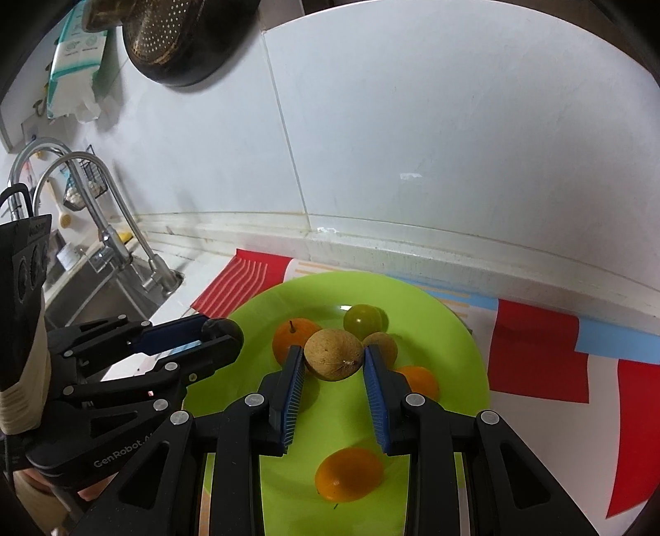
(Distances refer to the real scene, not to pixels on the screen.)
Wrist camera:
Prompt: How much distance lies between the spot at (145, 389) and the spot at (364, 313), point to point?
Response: 15.1cm

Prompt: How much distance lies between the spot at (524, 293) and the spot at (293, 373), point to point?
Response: 19.2cm

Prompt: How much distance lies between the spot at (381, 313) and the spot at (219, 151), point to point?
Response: 24.1cm

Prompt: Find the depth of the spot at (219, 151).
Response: 23.5cm

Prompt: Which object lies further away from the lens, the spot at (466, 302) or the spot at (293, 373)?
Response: The spot at (466, 302)

